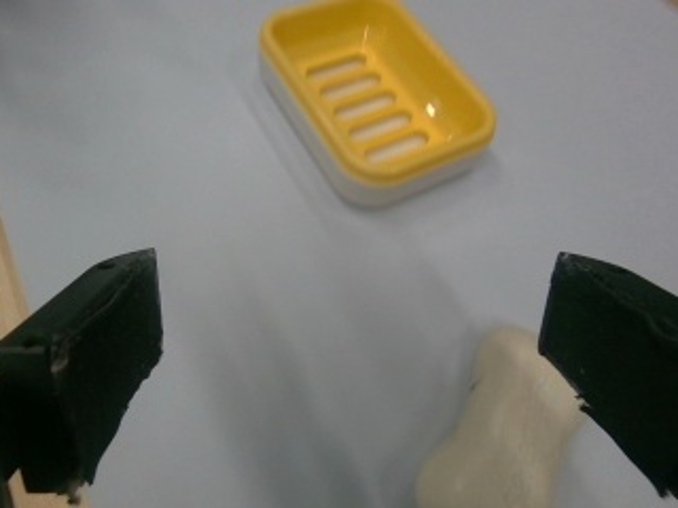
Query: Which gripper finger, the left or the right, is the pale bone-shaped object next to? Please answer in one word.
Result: Right
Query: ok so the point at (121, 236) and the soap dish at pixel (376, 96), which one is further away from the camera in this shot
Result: I think the soap dish at pixel (376, 96).
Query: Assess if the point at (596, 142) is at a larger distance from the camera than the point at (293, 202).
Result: yes
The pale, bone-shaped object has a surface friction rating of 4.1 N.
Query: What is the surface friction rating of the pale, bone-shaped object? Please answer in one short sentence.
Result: Its surface friction rating is 4.1 N.
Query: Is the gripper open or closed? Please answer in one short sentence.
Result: The gripper is open.
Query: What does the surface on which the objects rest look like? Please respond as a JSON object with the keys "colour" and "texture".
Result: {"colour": "light grey", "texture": "smooth"}
